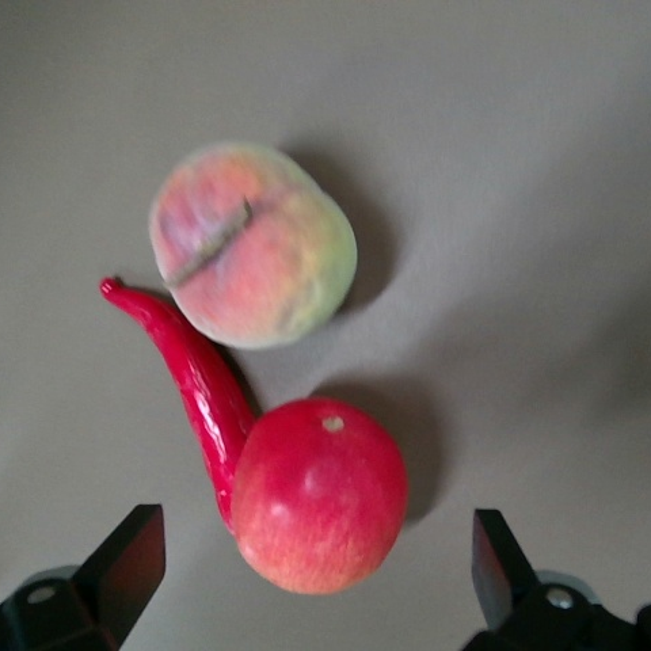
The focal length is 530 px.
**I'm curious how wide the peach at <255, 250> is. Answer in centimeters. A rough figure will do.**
8cm

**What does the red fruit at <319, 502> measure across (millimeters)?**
68mm

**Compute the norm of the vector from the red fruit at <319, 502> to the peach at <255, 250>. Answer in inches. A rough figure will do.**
4in

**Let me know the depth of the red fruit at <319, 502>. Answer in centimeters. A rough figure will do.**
19cm

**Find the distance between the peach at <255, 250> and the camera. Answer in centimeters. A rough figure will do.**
19cm

